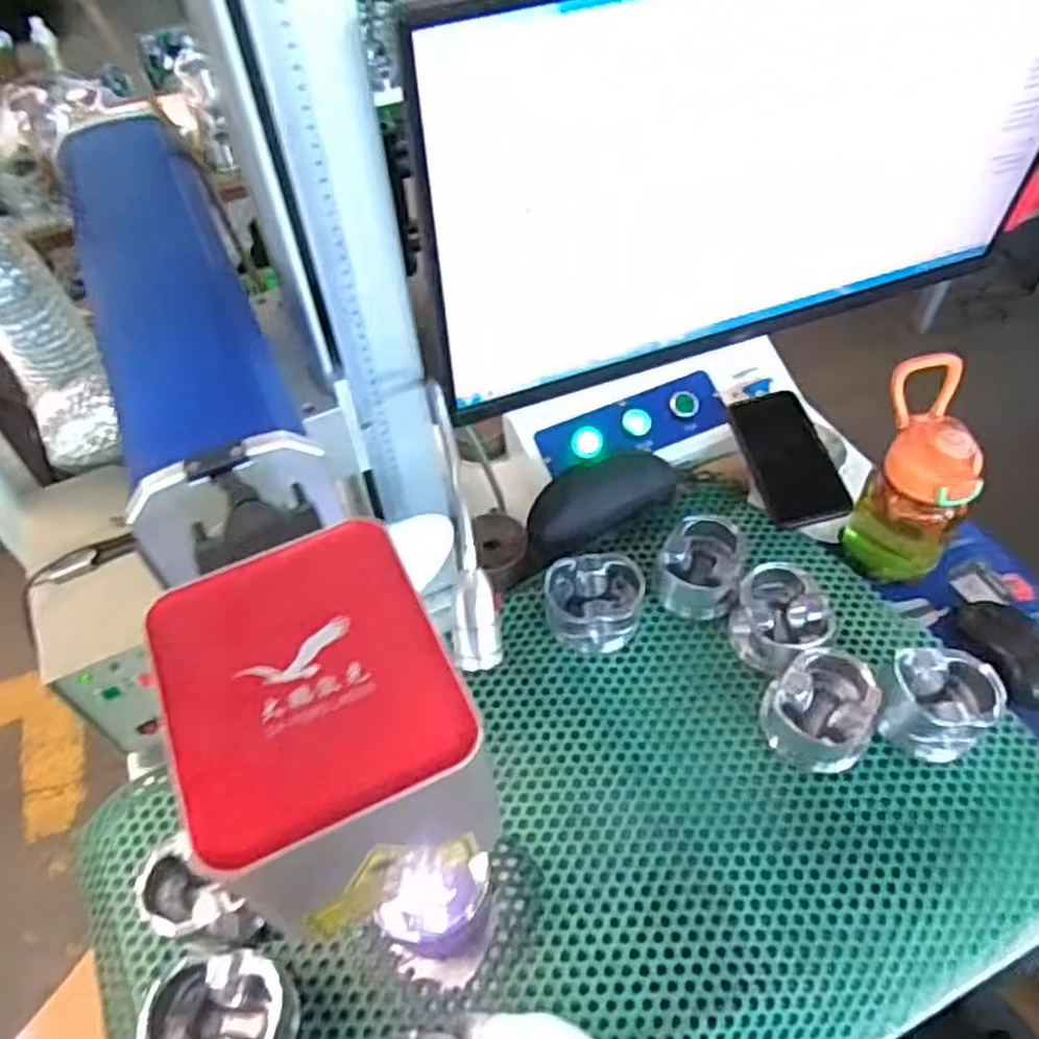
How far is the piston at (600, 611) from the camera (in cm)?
72.3
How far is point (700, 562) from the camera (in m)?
0.712
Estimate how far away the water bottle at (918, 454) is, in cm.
72.3
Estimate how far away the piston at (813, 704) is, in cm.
64.6
